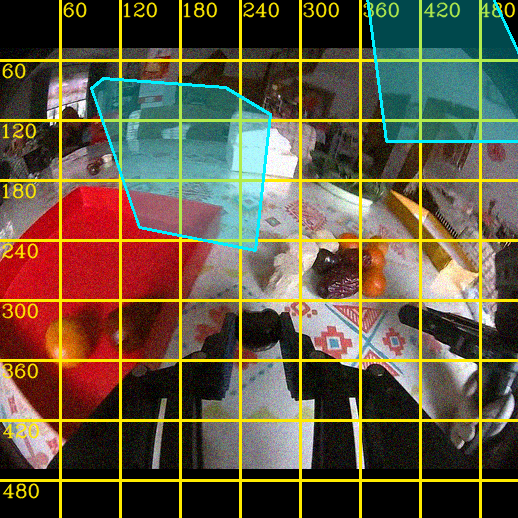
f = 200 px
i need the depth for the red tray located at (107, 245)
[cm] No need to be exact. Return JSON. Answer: {"answer_cm": 17}
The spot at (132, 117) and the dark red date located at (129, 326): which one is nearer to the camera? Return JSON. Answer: {"answer": "dark red date located at (129, 326)"}
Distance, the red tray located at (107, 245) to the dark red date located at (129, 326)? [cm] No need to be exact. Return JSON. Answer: {"answer_cm": 12}
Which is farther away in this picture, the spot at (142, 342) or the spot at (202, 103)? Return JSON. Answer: {"answer": "spot at (202, 103)"}
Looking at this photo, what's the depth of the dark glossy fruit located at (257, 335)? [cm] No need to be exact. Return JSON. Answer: {"answer_cm": 11}
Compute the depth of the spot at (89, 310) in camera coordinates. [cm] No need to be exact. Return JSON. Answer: {"answer_cm": 12}
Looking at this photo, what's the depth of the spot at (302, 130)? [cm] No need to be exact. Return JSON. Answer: {"answer_cm": 76}
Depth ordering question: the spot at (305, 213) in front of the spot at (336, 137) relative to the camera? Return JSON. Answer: {"answer": true}
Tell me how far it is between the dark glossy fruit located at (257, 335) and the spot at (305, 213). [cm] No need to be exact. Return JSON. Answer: {"answer_cm": 24}
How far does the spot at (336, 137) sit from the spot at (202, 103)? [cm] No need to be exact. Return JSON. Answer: {"answer_cm": 262}
